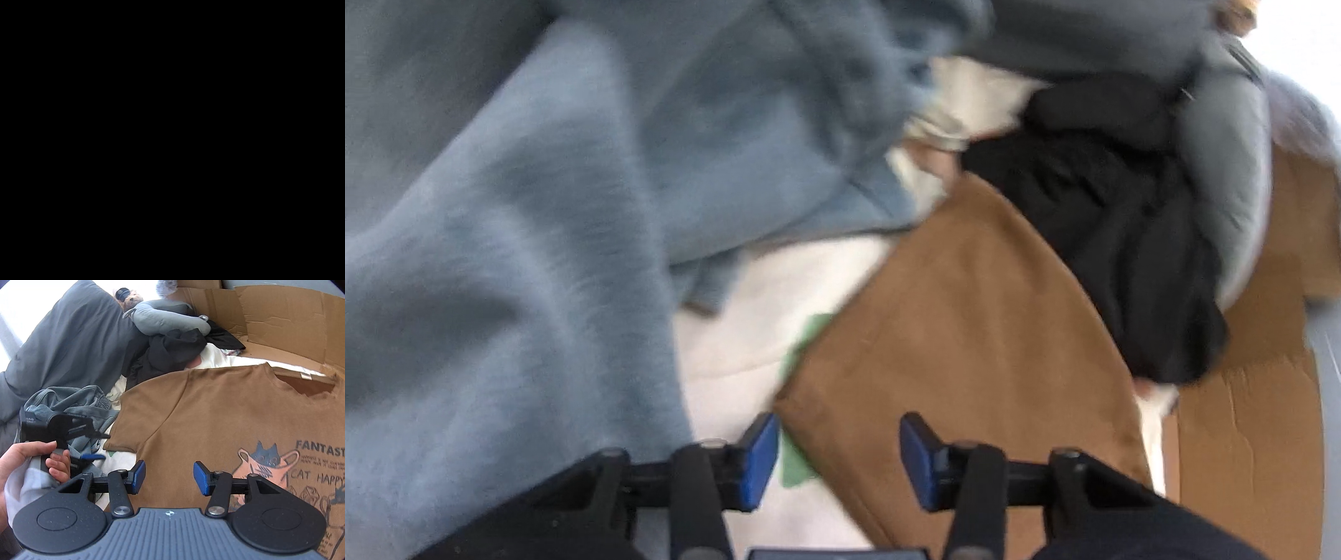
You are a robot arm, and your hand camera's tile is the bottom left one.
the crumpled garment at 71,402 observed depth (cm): 37
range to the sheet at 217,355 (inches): 15
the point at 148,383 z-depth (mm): 396
